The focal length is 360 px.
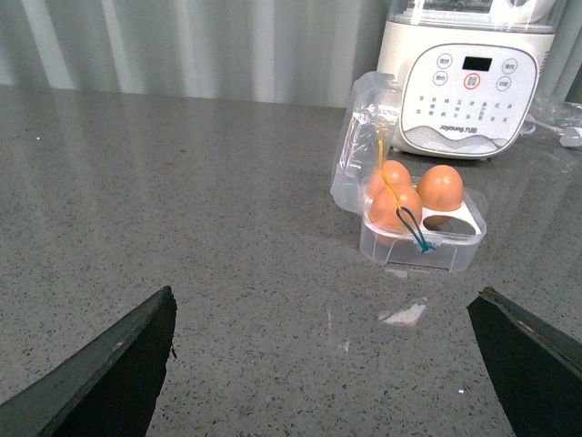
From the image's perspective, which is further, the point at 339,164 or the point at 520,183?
the point at 520,183

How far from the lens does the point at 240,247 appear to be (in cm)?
32.3

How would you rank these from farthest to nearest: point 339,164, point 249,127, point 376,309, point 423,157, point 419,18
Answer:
point 249,127
point 423,157
point 419,18
point 339,164
point 376,309

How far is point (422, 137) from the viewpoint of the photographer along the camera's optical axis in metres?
0.478

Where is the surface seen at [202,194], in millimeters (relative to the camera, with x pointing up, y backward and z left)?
(33, -405, 98)

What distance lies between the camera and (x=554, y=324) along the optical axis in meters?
0.260

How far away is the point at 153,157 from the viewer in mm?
487

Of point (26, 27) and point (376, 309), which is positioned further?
point (26, 27)

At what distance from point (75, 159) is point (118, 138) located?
8.8 centimetres

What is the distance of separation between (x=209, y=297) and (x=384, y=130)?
175 millimetres

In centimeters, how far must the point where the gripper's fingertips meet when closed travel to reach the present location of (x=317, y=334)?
15.0

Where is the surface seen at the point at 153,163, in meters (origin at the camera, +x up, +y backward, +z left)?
(0.079, -0.472, 0.179)

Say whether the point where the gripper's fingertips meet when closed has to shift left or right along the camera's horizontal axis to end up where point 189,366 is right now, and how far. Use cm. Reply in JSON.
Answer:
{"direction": "left", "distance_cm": 7.0}

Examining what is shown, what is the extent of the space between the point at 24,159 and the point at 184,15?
403mm

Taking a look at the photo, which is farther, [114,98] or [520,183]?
[114,98]

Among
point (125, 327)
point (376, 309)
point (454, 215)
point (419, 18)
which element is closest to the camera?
point (125, 327)

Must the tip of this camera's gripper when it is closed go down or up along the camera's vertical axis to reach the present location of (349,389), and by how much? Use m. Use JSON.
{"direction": "down", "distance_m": 0.074}

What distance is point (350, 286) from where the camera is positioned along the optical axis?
0.284 m

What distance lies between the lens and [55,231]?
332 millimetres

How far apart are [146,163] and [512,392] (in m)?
0.470

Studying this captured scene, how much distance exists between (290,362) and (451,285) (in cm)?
15.1

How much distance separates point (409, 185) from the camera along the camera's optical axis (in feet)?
1.045

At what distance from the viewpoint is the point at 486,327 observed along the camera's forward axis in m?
0.094

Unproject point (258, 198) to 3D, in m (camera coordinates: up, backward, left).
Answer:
(0.028, -0.400, 0.035)

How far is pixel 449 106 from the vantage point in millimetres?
453

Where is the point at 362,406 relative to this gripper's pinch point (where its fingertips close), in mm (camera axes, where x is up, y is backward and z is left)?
(-80, -99, -31)

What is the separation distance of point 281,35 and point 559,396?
72.4 cm
